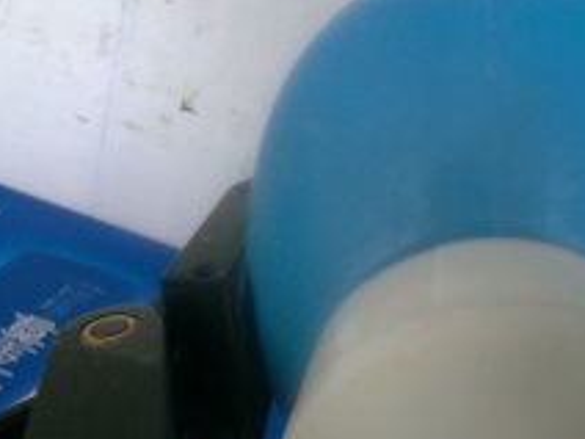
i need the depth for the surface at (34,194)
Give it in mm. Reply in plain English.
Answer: From the lens, the surface at (34,194) is about 360 millimetres away.
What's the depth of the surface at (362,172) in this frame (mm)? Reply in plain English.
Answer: Along the camera's viewing axis, the surface at (362,172) is 74 millimetres out.
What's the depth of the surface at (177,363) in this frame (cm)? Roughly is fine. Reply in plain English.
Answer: The surface at (177,363) lies at roughly 8 centimetres from the camera.
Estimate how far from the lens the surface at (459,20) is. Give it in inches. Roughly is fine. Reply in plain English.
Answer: The distance between the lens and the surface at (459,20) is 3 inches.
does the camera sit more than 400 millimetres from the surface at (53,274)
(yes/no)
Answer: no
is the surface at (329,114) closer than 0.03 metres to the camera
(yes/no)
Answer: no
